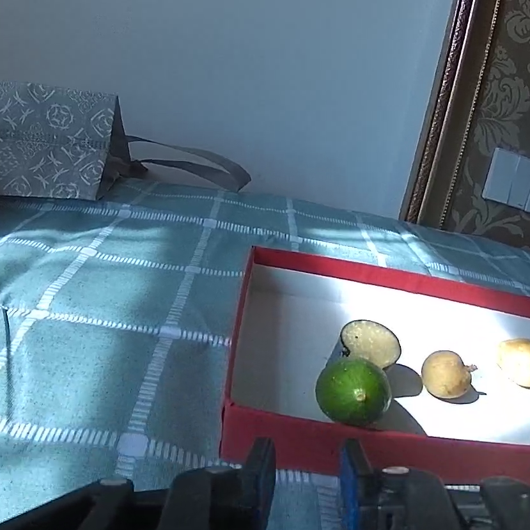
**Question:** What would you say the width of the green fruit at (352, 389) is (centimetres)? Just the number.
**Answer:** 3.2

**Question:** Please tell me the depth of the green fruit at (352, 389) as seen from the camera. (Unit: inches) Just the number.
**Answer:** 7.3

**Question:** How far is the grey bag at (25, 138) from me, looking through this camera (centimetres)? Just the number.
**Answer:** 41.9

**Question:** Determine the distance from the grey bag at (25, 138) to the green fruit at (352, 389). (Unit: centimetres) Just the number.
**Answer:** 46.4

